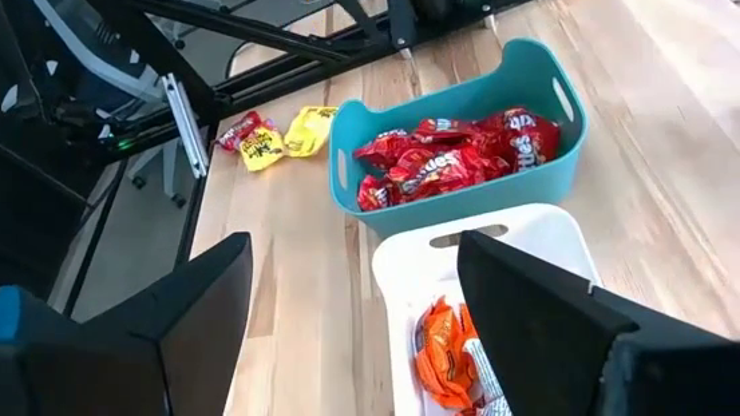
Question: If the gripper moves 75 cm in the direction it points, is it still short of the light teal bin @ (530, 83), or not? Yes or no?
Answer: No

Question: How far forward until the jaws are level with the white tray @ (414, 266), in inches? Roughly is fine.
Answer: About 8 in.

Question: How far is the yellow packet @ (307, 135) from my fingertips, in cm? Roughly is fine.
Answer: Distance is 44 cm.

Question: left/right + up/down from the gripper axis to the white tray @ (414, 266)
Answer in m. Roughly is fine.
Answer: The sideways and vertical offset from the gripper's axis to the white tray @ (414, 266) is 0.06 m to the right and 0.13 m down.

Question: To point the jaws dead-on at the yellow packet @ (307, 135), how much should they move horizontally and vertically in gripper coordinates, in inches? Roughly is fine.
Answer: The gripper should go 1 in to the left and 4 in down.

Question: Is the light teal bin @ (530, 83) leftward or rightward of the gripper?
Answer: I'd say right.

